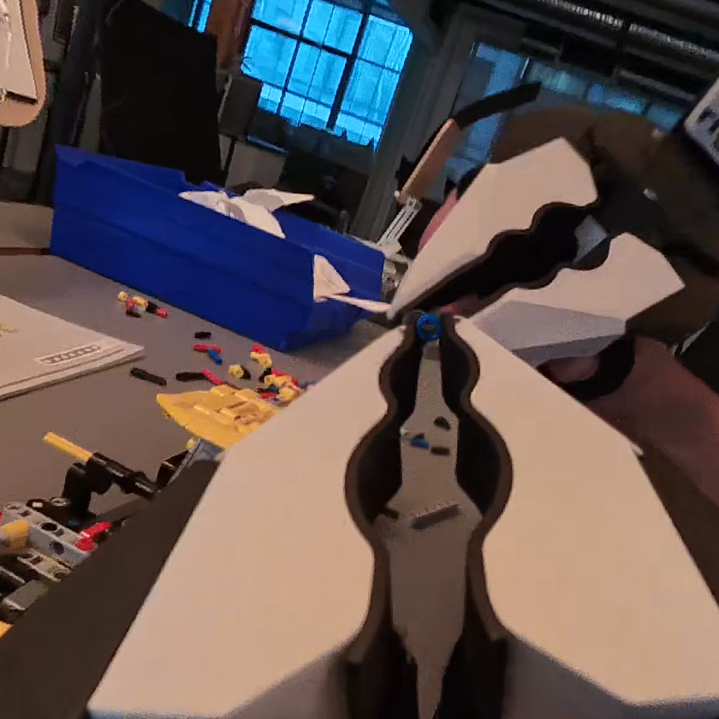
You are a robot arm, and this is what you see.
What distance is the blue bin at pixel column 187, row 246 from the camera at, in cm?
67.3 cm, roughly.
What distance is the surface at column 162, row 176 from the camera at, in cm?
85.8 cm, roughly.
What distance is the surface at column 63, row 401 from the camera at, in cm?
42.6 cm, roughly.
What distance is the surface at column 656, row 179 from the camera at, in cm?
23.4 cm, roughly.
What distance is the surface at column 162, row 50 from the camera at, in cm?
164.3 cm, roughly.
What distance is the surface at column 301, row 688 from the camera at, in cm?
6.6 cm, roughly.
